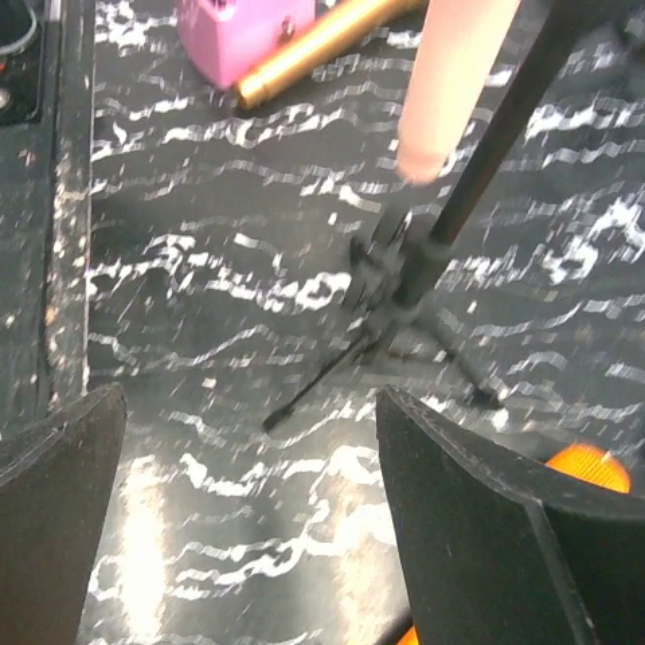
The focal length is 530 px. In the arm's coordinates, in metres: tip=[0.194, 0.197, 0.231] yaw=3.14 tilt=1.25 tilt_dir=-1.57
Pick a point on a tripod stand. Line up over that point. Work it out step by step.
Tripod stand: at (401, 265)
Spot straight below the gripper: (256, 482)
Offset right in the picture ≈ 0.070 m
Offset up in the picture ≈ 0.083 m
Picture right, in the arm's axes = (cos(yaw), sin(yaw)) = (cos(3.14), sin(3.14)) = (-1.000, 0.002)
Picture up, in the arm's axes = (-sin(yaw), cos(yaw)) = (-0.002, -1.000)
Move = offset right * picture right + offset up * picture up = 0.070 * (-1.000, 0.002) + 0.083 * (-0.002, -1.000) = (-0.070, -0.083) m
Goal = tip + move = (0.194, 0.197) + (-0.070, -0.083) = (0.124, 0.114) m
Distance to move = sqrt((-0.070)^2 + (-0.083)^2) = 0.109 m
Lined up already (within 0.02 m)? 0.109 >= 0.02, so no
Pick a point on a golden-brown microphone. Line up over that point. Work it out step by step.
Golden-brown microphone: at (277, 79)
Spot straight below the gripper: (256, 482)
Offset right in the picture ≈ 0.019 m
Offset up in the picture ≈ 0.326 m
Picture right, in the arm's axes = (cos(yaw), sin(yaw)) = (cos(3.14), sin(3.14)) = (-1.000, 0.002)
Picture up, in the arm's axes = (-sin(yaw), cos(yaw)) = (-0.002, -1.000)
Move = offset right * picture right + offset up * picture up = 0.019 * (-1.000, 0.002) + 0.326 * (-0.002, -1.000) = (-0.020, -0.326) m
Goal = tip + move = (0.194, 0.197) + (-0.020, -0.326) = (0.174, -0.129) m
Distance to move = sqrt((-0.020)^2 + (-0.326)^2) = 0.327 m
Lined up already (within 0.02 m)? 0.327 >= 0.02, so no
